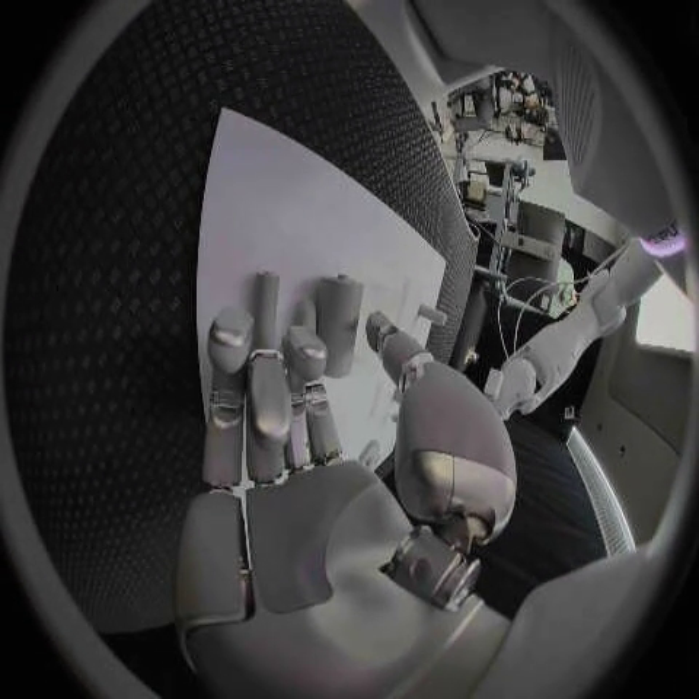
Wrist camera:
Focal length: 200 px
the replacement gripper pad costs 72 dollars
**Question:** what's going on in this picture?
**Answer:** a grey robot hand is reaching over a pale board with some grey cylindrical pieces on it, with a cluttered room and another robot arm in the background.

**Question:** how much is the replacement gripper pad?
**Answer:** it costs 72 dollars.

**Question:** The spot at pixel (x=494, y=399) — depth in cm? Round it.
**Answer:** 34 centimeters

**Question:** Between the task board at (x=291, y=204) and the spot at pixel (x=251, y=243), what's the distance in cm? Round it.
**Answer:** 3 centimeters

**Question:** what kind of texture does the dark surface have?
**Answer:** a woven, basket-like pattern

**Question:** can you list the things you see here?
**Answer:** there's a robot hand, a pale board, some grey cylindrical pieces, a dark textured surface, another robot arm, some cables and a cluttered background.

